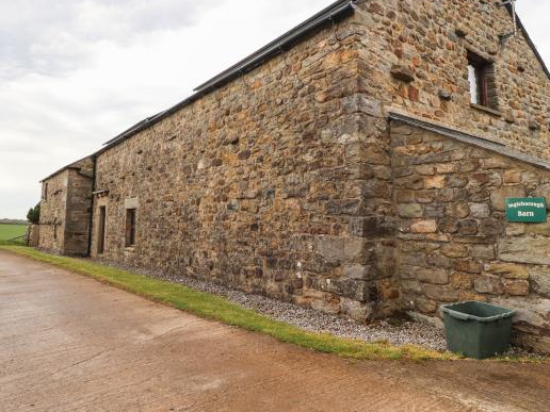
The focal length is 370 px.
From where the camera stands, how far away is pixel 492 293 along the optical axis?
5.06 meters

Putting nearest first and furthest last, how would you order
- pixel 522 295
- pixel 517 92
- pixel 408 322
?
pixel 522 295 < pixel 408 322 < pixel 517 92

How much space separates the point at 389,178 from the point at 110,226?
1176 cm

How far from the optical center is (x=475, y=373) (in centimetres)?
396

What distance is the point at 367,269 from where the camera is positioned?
554 centimetres

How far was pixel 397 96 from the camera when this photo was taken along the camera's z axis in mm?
6315

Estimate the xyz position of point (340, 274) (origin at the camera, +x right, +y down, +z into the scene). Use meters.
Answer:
(0.97, 1.02, 5.84)

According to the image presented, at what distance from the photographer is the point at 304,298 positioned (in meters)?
6.41

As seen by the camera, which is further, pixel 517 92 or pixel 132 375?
pixel 517 92

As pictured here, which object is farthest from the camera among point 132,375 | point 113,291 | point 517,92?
point 517,92

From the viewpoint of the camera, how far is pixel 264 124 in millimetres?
7354

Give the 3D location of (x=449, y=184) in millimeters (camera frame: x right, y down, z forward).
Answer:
(2394, -318, 5396)

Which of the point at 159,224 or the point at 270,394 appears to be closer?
the point at 270,394

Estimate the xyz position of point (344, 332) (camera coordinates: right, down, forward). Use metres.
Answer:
(0.90, 1.67, 5.15)

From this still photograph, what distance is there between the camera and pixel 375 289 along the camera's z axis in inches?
221

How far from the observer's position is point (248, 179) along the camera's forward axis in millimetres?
7705

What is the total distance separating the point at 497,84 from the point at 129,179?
37.1 ft

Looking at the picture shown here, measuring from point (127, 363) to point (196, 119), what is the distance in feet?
23.3

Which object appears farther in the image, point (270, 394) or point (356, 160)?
point (356, 160)

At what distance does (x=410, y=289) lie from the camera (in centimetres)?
584

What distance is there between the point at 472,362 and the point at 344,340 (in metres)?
1.32

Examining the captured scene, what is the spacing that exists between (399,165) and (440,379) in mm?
3165

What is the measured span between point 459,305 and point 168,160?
27.2ft
